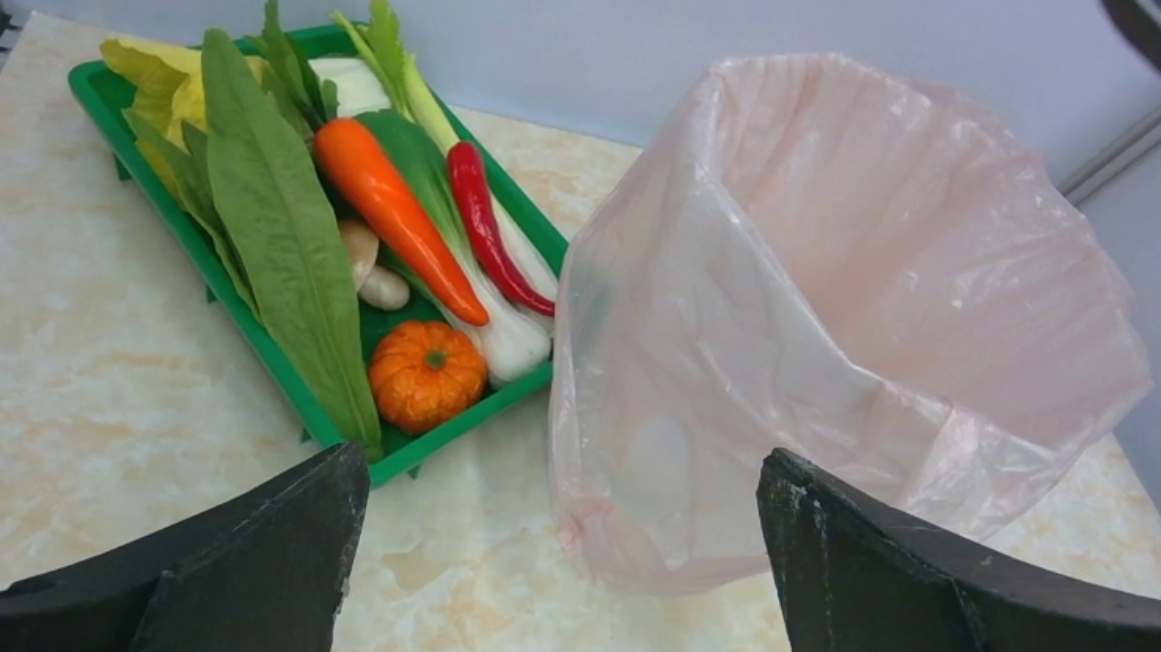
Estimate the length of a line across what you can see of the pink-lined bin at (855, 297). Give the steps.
Physical span ~ 27.2 cm
Edges: (555, 354), (1106, 254)
Apparent span = sqrt((1106 - 555)**2 + (354 - 254)**2) = 560 px
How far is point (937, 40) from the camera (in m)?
0.685
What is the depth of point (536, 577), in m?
0.452
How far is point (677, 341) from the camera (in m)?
0.280
